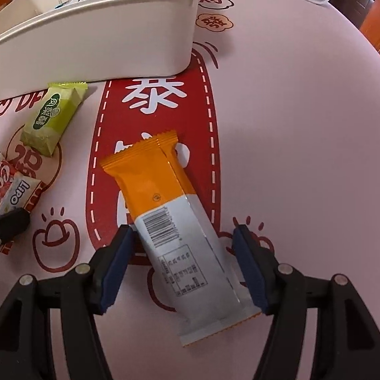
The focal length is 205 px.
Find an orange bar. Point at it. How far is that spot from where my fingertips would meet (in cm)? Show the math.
Where the fingertips would meet: at (183, 231), depth: about 12.9 cm
Orange bar: at (168, 215), depth: about 10.8 cm
Forward = object depth - fingertip depth = 10.8 - 12.9 = -2.1 cm
Right of the fingertips: about -0.8 cm
Down from the fingertips: about -1.5 cm
Distance = sqrt(forward^2 + right^2 + down^2) = sqrt((-2.1)^2 + (-0.8)^2 + (-1.5)^2) = 2.7 cm
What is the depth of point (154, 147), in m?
0.124
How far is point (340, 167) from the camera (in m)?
0.139
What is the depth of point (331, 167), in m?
0.139
